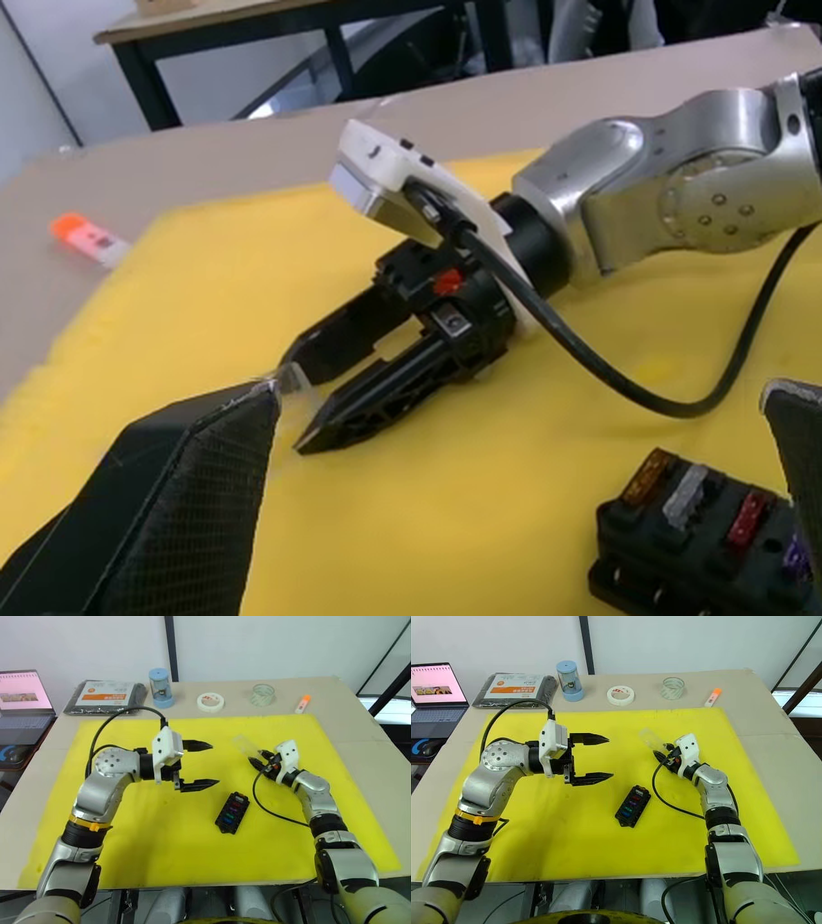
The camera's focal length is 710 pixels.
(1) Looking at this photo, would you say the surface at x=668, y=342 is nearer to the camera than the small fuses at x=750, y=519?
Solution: No.
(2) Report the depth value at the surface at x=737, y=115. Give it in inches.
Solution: From the viewpoint of this photo, the surface at x=737, y=115 is 10.8 inches away.
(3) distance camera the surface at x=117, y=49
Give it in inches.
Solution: Judging by eye, the surface at x=117, y=49 is 52.5 inches from the camera.
